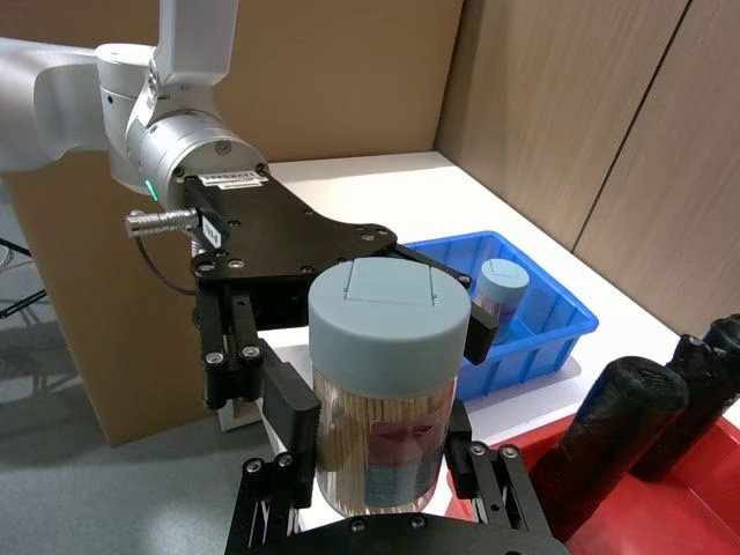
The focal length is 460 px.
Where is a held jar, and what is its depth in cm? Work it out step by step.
Location: (387, 394)
Opposite edges: (313, 386), (456, 386)
Apparent size = 456 - 313 = 143 px
Real size ≈ 3.6 cm
Depth = focal length * real size / apparent size = 460 * 3.6 / 143 = 11.6 cm
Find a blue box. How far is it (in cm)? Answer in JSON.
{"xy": [544, 338], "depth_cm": 41.3}
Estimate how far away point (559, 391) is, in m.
0.46
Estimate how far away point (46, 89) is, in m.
0.28
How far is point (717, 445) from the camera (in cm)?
36.0
